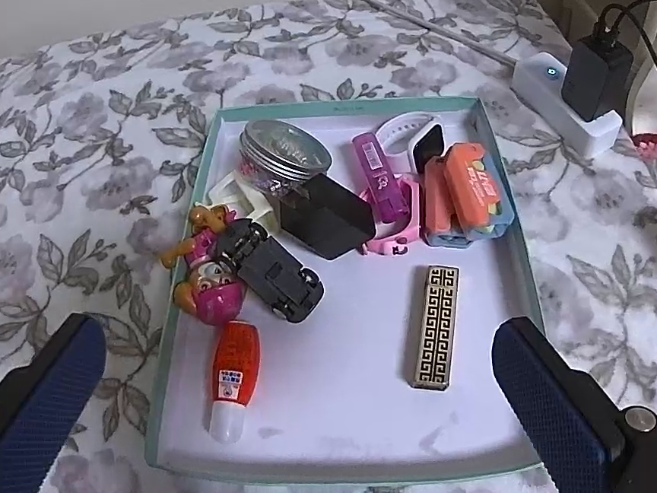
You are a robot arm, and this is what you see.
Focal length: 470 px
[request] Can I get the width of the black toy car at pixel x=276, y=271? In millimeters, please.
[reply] 35 millimeters.
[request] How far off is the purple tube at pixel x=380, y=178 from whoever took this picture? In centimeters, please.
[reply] 33.3 centimeters.
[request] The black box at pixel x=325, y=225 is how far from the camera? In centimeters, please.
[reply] 29.8 centimeters.
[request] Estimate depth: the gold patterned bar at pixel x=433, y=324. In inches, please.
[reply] 10.6 inches.
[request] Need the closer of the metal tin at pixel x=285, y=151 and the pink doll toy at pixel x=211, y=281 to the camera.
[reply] The pink doll toy.
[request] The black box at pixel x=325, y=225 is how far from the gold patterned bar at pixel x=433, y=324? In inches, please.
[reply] 3.6 inches.
